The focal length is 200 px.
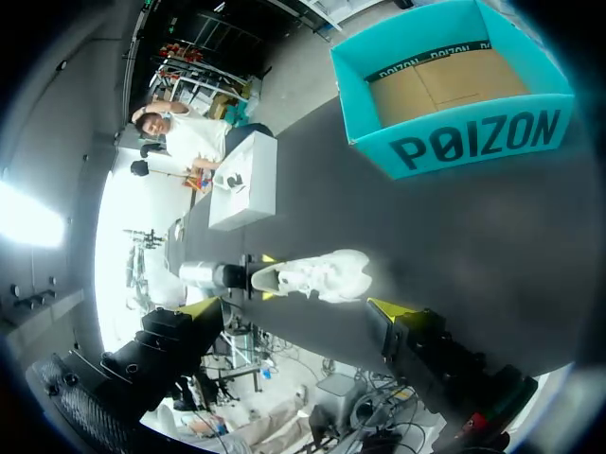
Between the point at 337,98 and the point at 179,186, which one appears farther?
the point at 179,186

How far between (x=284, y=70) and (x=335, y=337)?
328.2 cm

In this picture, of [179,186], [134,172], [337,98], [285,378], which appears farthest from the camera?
[179,186]

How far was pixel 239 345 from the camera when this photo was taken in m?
1.780

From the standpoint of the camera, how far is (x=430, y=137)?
0.202m

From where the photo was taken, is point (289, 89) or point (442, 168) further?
point (289, 89)

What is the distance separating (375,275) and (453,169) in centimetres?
25.3

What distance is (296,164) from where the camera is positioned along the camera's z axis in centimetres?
58.3

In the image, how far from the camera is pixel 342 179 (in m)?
0.453

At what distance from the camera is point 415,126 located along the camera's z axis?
0.618ft

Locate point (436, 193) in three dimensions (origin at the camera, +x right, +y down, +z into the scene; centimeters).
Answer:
(24.7, -6.3, 28.8)

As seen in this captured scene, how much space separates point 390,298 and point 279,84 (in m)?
3.026

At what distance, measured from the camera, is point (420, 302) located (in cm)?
28.8

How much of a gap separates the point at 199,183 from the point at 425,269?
16.911 feet

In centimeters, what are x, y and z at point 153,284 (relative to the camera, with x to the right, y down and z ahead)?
(-323.1, 124.7, 357.4)

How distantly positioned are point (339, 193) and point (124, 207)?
5119 mm

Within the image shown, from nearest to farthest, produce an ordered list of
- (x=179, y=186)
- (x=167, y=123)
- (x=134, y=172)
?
(x=167, y=123)
(x=134, y=172)
(x=179, y=186)

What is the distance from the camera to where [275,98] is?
235.5 cm

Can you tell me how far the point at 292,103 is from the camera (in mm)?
2044

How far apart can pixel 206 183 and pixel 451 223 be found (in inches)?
183.63

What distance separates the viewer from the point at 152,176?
3977 mm

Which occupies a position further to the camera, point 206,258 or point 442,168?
point 206,258

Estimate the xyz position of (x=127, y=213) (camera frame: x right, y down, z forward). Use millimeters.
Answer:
(-3985, -375, 3460)
